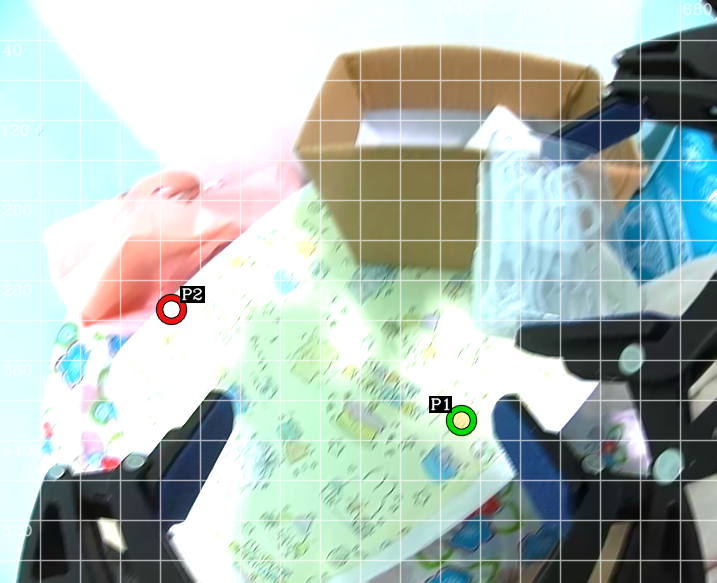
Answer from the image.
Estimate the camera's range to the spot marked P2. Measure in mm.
approximately 356mm

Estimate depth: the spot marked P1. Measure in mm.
approximately 247mm

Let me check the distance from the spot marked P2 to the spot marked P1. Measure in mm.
approximately 350mm

